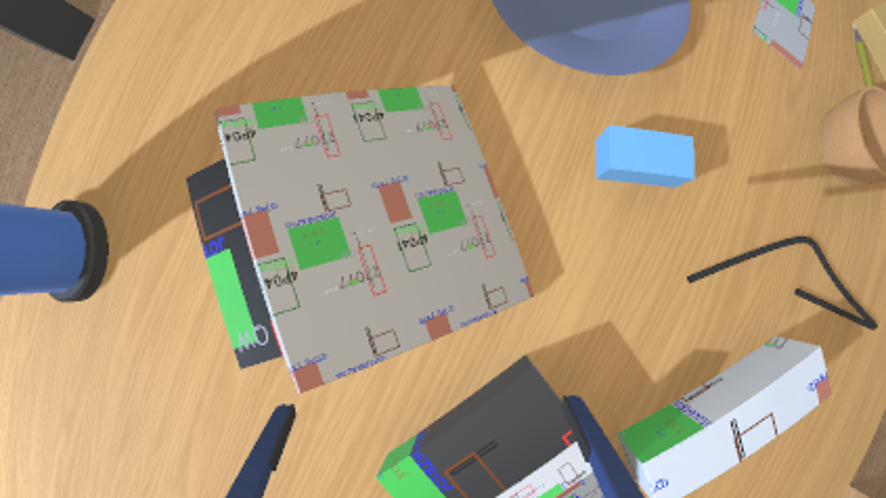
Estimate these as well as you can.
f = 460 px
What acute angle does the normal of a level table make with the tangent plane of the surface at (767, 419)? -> 90°
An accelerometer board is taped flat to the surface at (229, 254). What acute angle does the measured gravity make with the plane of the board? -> 90°
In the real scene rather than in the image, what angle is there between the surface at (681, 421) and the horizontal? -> 90°
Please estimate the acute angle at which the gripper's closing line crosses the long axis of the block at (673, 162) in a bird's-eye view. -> 6°
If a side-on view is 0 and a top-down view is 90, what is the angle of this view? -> 85°
